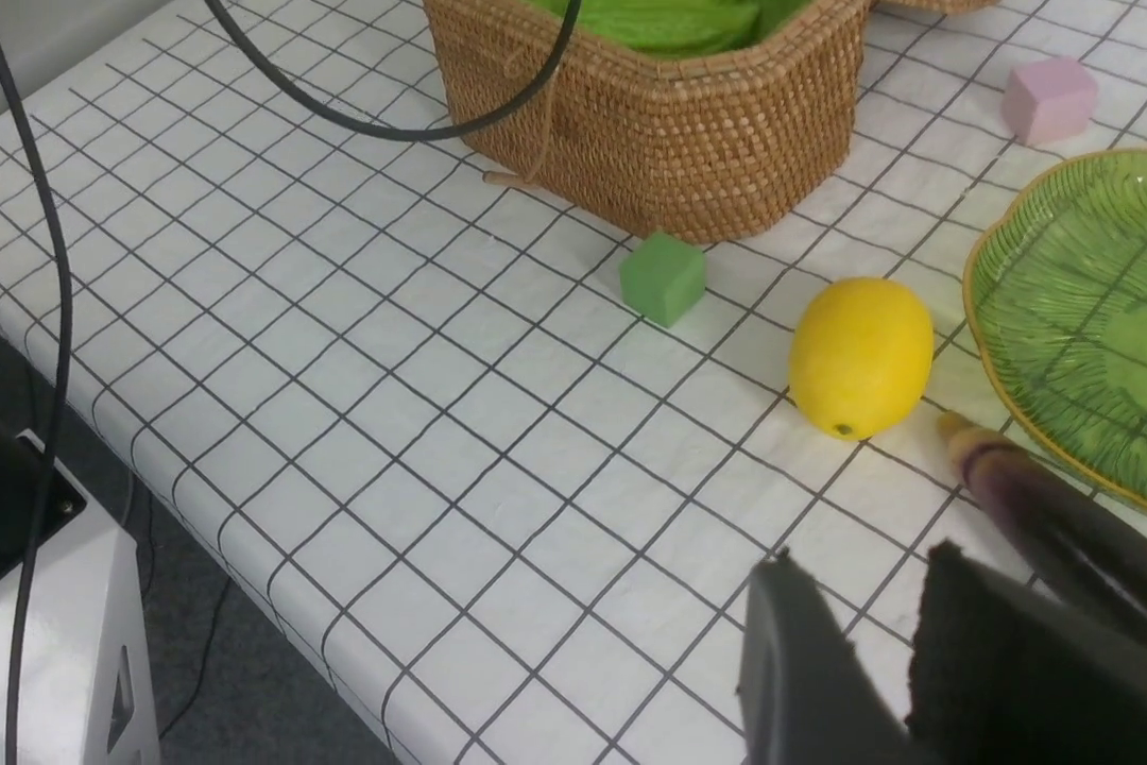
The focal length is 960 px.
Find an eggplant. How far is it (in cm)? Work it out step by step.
Pixel: (1041, 511)
Edges: (1024, 558), (1075, 488)
Size in pixels = sqrt((1075 - 1024)^2 + (558 - 488)^2) = 87 px
Physical size ≈ 3.8 cm
Depth = focal length * physical size / size in pixels = 960 * 3.8 / 87 = 41.9 cm
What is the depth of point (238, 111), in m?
0.774
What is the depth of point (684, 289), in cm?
55.2
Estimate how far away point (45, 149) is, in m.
0.792
